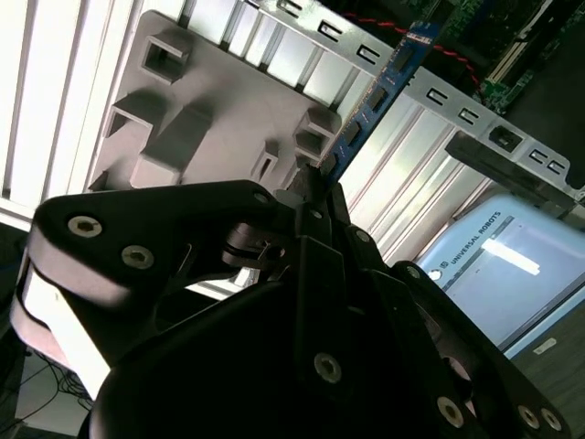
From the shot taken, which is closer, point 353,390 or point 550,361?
point 353,390

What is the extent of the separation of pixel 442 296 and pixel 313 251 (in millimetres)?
51

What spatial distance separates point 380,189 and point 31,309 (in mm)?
371

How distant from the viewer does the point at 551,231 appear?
0.414 metres

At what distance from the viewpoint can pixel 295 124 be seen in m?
0.365

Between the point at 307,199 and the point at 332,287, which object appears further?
the point at 307,199

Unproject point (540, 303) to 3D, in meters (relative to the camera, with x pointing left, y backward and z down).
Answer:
(-0.340, -0.488, 0.118)

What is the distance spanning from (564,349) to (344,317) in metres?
2.442

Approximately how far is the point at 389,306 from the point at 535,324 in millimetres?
550

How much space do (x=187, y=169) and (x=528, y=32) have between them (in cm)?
32.1

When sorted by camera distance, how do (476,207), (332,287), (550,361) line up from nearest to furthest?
(332,287) → (476,207) → (550,361)

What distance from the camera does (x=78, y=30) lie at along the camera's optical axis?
1.047ft

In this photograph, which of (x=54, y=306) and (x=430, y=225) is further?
(x=430, y=225)

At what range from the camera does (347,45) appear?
177 mm

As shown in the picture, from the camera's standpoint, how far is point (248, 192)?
0.113 m

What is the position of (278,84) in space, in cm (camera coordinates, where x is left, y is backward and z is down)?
(1.2, -34.4, -12.6)

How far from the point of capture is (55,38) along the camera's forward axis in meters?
0.322

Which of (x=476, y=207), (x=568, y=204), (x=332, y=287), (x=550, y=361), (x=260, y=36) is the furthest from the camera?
(x=550, y=361)

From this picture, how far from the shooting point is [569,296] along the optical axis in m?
0.486

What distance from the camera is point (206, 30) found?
32.2 centimetres

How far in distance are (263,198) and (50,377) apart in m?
2.048

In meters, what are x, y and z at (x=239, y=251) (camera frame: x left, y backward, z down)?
(0.016, -0.111, 0.011)

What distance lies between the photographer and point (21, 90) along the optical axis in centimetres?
34.6
